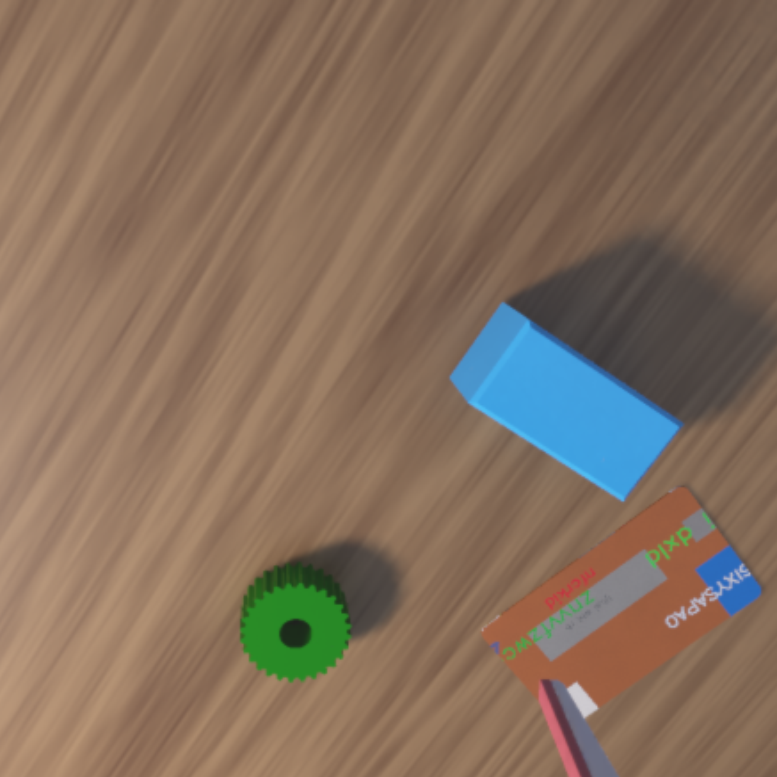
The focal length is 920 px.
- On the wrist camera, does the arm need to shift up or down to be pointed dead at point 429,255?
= up
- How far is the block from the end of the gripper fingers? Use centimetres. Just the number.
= 13.4
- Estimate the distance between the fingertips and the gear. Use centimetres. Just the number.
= 13.4
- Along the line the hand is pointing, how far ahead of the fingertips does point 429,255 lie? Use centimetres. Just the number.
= 13.4
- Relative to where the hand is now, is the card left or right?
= right
